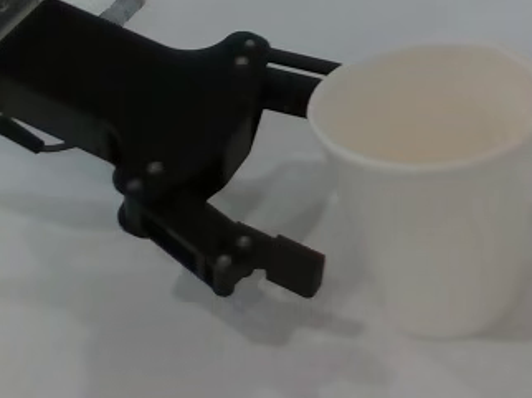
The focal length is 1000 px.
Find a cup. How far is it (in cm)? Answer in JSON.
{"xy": [427, 129], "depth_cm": 35.1}
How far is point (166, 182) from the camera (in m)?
0.305
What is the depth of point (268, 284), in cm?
38.3
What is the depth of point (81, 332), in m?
0.378
